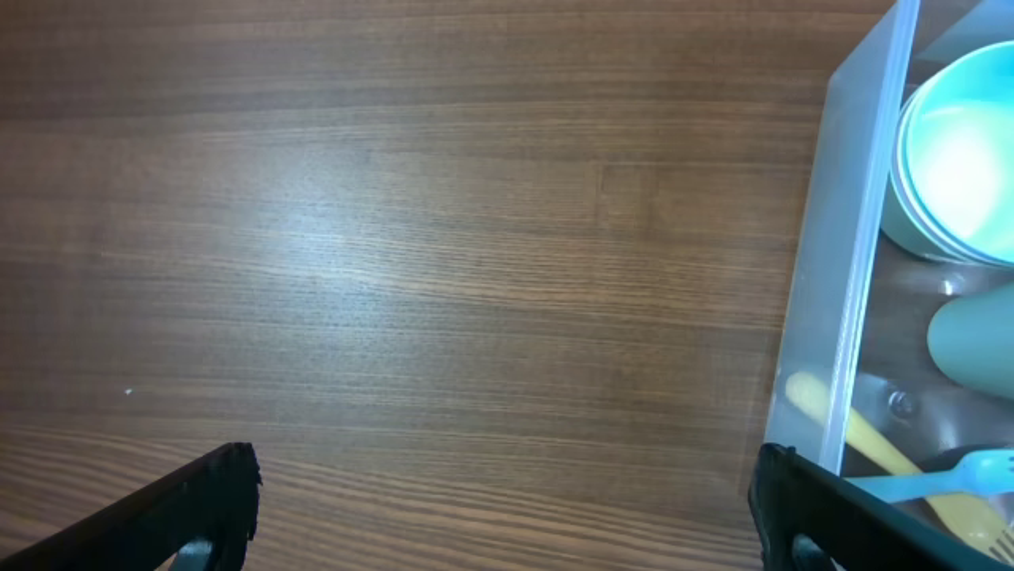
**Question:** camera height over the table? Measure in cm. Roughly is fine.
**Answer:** The camera is at 35 centimeters.

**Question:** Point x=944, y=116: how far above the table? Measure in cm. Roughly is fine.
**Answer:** It's 3 centimeters up.

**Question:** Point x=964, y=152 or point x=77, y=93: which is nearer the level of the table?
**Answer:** It's point x=77, y=93.

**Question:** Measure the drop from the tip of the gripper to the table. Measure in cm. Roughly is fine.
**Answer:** The tips are 25 centimeters up.

